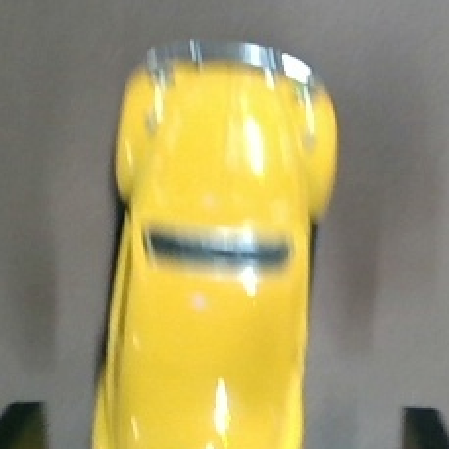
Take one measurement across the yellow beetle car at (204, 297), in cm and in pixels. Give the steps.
Physical size ≈ 3.8 cm
Edges: (112, 290), (305, 306)
Size in pixels = √((305 − 112)² + (306 − 290)²) = 194 px
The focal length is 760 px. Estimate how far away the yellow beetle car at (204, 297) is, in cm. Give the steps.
Distance from the camera = focal length × physical size / size in pixels = 760 × 3.8 / 194 = 14.9 cm
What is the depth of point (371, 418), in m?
0.179
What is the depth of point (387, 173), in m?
0.177
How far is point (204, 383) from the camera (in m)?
0.141
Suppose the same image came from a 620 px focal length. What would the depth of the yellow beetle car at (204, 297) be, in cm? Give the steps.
Distance from the camera = focal length × physical size / size in pixels = 620 × 3.8 / 194 = 12.1 cm
